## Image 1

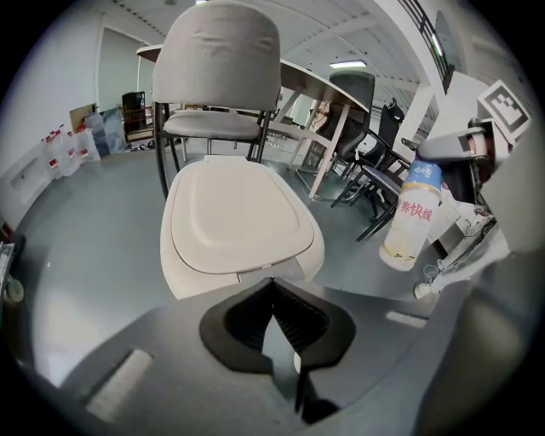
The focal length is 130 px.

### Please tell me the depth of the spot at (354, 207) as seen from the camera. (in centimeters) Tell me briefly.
About 119.4 cm.

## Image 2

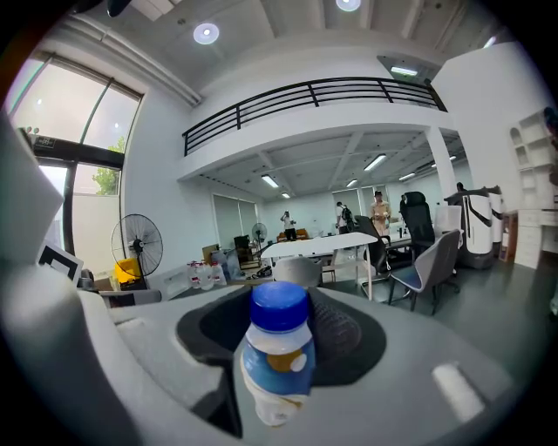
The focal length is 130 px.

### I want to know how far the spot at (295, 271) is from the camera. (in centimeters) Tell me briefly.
Maybe 102.8 cm.

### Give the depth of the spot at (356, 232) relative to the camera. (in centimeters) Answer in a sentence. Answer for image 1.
That's 89.9 cm.

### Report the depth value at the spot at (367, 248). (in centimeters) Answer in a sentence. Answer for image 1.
It's 80.7 cm away.

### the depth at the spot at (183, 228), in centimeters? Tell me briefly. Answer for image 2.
About 263.3 cm.

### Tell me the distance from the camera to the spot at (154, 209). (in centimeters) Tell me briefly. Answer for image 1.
Estimated at 57.6 cm.

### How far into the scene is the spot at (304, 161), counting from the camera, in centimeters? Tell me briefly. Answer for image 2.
Around 308.8 cm.

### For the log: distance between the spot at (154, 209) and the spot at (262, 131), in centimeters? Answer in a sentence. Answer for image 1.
I'd say 71.0 cm.

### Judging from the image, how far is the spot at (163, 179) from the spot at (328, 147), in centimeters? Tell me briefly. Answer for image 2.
Around 384.2 cm.

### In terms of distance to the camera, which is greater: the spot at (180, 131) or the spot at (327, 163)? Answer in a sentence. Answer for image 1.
It's the spot at (327, 163).

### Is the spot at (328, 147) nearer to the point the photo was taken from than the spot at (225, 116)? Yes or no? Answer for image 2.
No

